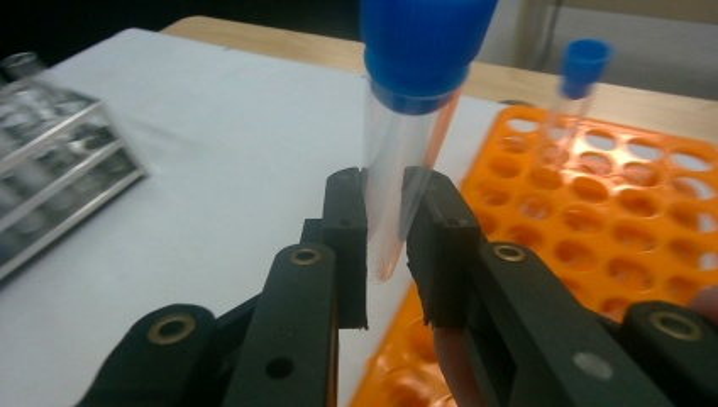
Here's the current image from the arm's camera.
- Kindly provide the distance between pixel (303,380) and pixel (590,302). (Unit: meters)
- around 0.153 m
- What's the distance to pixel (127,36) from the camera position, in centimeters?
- around 52.0 cm
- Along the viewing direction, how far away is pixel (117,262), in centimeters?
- around 25.6 cm
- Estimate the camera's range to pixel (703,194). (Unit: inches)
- around 7.4 in
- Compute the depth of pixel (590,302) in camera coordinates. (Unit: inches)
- around 6.1 in
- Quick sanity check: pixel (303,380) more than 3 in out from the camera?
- no
